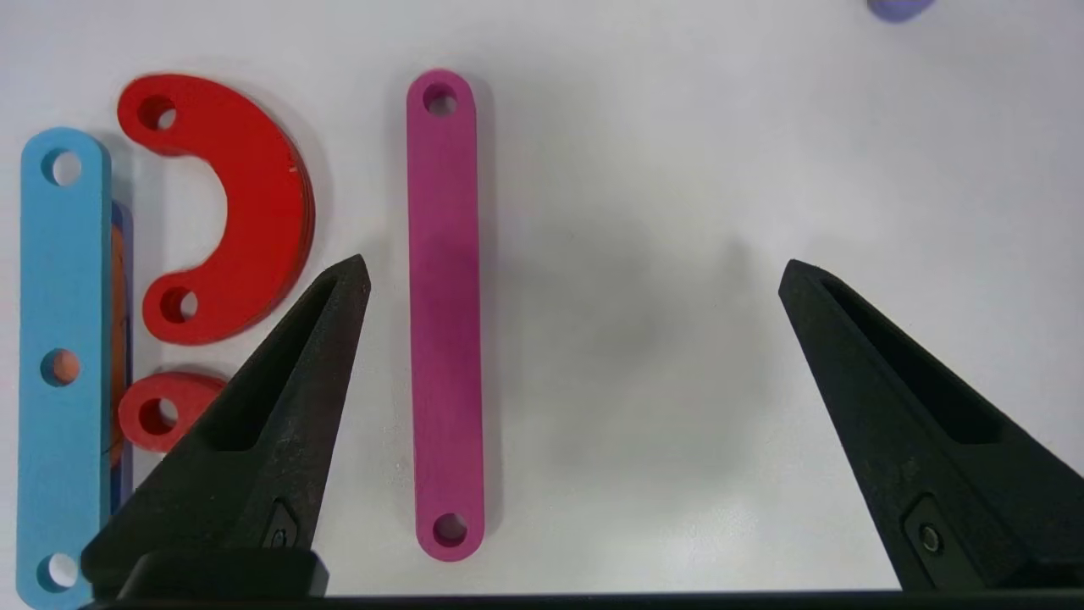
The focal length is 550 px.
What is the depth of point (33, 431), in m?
0.134
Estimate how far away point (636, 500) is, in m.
0.148
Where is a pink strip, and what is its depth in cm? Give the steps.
Position in the image: (445, 314)
Edge pixels: (440, 69), (451, 561)
Size in the image = √((451 − 440)² + (561 − 69)²) = 492 px
True size ≈ 12.9 cm
Distance = focal length × true size / size in the image = 550 × 12.9 / 492 = 14.4 cm
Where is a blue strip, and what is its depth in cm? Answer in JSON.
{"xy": [60, 363], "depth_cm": 13.7}
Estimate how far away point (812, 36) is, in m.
0.156
